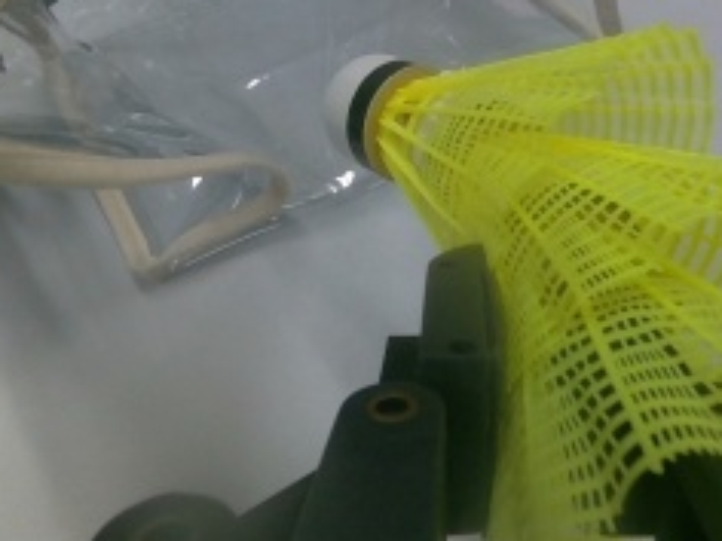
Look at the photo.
Distance, the yellow netting near <643, 291> to point <148, 206>? Measure in m. No need to be exact.
0.27 m.
Distance, point <93, 310> to point <282, 120>? Measure in m. No need to be exact.
0.12 m.
Distance, point <16, 487> to point <588, 395>? Measure in m. No need to be exact.
0.23 m.
Distance, point <625, 16> to point <99, 200>? Measure in m. No need to be exact.
0.27 m.
Please tell me the depth of the yellow netting near <643, 291> as seen from the camera. Measure in m. No need to be exact.
0.08 m.
